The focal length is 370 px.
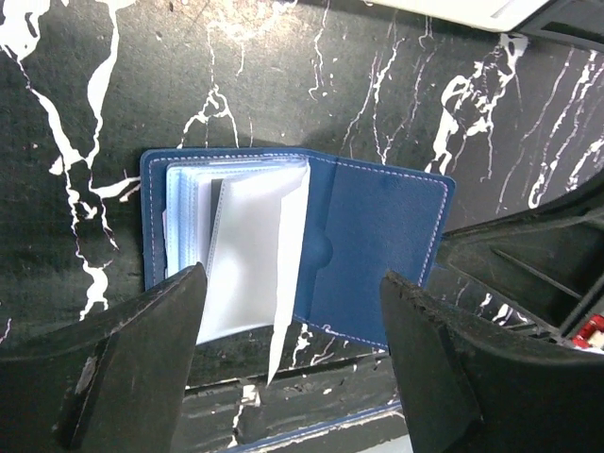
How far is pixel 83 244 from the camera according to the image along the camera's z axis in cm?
16.5

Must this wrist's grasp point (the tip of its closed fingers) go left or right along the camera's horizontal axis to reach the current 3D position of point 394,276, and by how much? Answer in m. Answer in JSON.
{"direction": "right", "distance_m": 0.037}

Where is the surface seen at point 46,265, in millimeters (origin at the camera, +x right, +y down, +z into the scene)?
(-110, 16, 162)

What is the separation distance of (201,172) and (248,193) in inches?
0.91

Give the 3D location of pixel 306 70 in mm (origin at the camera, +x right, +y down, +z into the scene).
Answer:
(5, -76, 177)

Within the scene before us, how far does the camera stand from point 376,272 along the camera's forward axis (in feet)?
0.64

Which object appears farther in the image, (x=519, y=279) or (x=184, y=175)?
(x=519, y=279)

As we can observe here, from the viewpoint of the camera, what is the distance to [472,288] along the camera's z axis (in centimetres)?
33.3

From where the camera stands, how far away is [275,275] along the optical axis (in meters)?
0.19

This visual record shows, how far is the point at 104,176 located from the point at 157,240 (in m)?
0.04

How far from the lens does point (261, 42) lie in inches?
6.42

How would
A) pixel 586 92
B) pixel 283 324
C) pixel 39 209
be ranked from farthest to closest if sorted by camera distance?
pixel 586 92
pixel 283 324
pixel 39 209

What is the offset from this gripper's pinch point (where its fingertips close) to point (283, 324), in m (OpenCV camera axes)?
(-0.005, 0.038, 0.074)

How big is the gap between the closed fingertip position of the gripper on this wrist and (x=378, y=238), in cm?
6.1

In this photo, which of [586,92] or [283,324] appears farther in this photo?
[586,92]

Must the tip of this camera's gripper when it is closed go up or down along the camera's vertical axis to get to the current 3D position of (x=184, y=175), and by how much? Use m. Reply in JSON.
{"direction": "up", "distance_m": 0.042}

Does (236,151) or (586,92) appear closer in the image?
(236,151)

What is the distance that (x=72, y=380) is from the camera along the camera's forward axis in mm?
62

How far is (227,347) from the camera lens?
23.1 cm

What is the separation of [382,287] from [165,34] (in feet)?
0.43

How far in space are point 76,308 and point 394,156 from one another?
0.628 feet

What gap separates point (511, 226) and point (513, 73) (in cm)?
11.0

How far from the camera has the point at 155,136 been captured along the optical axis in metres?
0.16

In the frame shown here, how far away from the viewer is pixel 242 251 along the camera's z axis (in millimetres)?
182

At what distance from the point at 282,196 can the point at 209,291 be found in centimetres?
5.9

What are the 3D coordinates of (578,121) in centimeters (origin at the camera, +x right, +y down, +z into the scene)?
(23.0, -8.8, 29.7)

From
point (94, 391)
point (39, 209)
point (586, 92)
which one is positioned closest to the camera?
point (94, 391)
